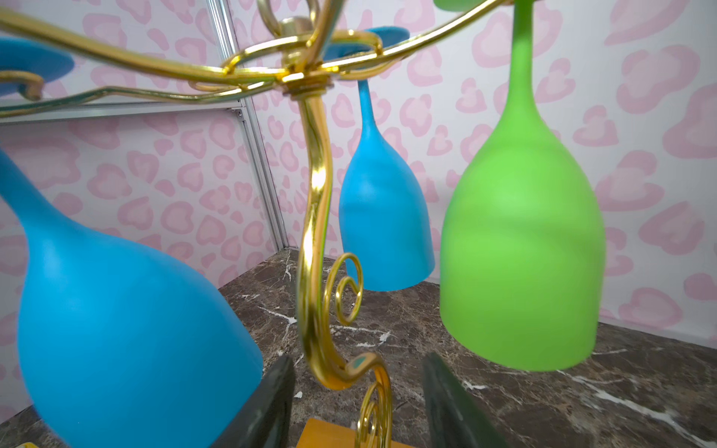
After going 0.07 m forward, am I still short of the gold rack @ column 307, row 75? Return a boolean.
False

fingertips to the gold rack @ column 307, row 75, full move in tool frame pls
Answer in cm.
1.5 cm to the left / 9.2 cm up / 3.6 cm forward.

